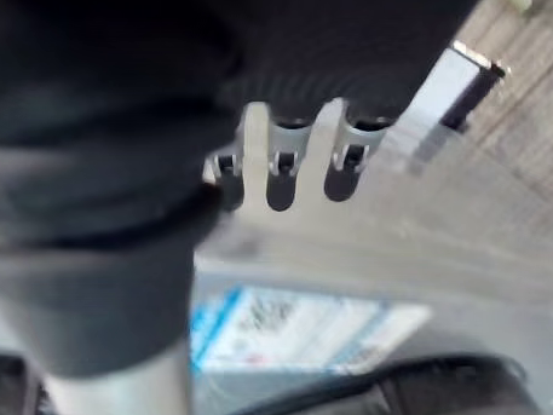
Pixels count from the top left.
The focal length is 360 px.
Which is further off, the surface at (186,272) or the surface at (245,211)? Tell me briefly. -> The surface at (245,211), I'd say.
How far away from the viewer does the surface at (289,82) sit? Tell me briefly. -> 7.1 cm.
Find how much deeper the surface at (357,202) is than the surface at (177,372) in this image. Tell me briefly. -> Around 18.4 cm, I think.
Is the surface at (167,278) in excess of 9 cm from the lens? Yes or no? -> no
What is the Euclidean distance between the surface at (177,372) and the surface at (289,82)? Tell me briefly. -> 6.0 cm
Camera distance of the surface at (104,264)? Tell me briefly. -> 5.3 cm from the camera.
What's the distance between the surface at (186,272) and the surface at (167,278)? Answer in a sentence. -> It's about 0.5 cm.
